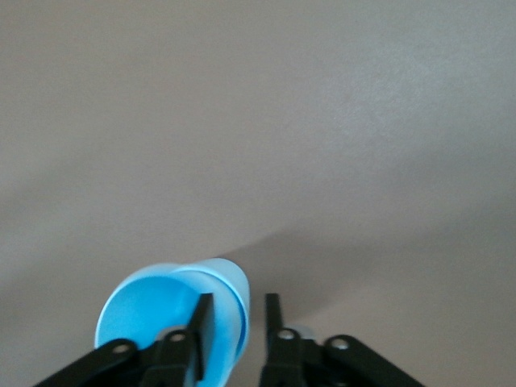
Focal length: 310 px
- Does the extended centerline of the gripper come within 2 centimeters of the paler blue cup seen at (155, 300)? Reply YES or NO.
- NO
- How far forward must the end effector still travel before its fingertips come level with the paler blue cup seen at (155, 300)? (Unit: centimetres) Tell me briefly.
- 0.8 centimeters forward.
